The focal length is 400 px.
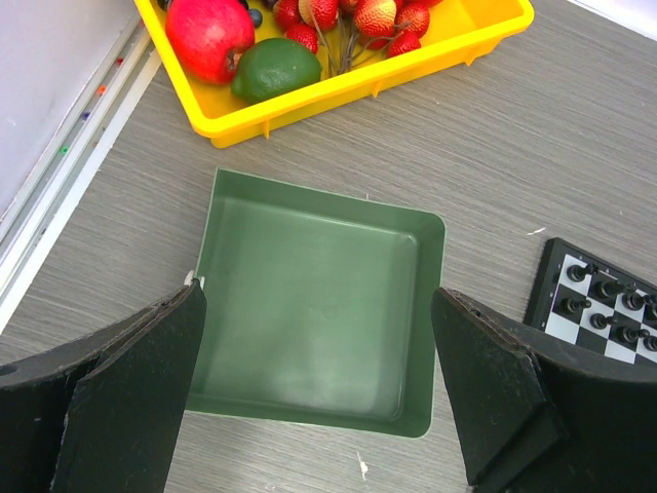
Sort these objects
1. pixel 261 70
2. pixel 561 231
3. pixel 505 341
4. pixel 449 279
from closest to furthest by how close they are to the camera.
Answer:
pixel 505 341 → pixel 261 70 → pixel 449 279 → pixel 561 231

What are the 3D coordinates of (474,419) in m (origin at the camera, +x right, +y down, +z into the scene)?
(0.040, 0.047, 0.110)

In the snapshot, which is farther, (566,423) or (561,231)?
(561,231)

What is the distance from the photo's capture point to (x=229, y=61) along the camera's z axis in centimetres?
35.8

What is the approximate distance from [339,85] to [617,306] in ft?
1.137

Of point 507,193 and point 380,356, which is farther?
point 507,193

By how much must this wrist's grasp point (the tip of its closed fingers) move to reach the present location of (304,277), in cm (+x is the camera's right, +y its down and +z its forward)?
(-2.0, 0.8, 21.9)

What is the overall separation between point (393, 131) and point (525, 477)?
0.379 m

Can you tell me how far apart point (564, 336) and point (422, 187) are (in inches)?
7.77

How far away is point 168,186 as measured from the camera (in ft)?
1.212

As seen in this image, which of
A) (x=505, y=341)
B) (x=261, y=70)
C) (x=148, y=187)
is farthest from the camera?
(x=148, y=187)

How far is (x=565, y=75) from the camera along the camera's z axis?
0.480 m

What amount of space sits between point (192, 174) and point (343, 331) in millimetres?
201

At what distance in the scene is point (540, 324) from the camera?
0.381 metres

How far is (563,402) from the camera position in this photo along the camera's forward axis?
7.1cm

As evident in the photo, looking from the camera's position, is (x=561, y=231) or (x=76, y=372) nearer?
(x=76, y=372)

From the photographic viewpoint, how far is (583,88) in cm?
48.0

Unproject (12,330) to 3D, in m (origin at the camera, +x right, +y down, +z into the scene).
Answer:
(-0.255, 0.066, 0.321)

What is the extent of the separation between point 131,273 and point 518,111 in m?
0.439

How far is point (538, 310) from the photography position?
38.5cm

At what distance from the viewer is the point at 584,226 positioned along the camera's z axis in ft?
1.420

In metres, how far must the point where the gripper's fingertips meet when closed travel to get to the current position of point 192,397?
0.227

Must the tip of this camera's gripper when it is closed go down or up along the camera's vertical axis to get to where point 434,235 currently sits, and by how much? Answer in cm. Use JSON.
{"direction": "up", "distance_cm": 3.0}

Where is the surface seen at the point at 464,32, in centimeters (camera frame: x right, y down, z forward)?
(15.8, -25.3, 46.7)

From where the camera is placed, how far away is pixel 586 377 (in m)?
0.065

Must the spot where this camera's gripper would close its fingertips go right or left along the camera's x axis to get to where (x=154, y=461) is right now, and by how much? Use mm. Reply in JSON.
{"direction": "left", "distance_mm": 42}

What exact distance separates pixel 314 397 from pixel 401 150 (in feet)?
0.843
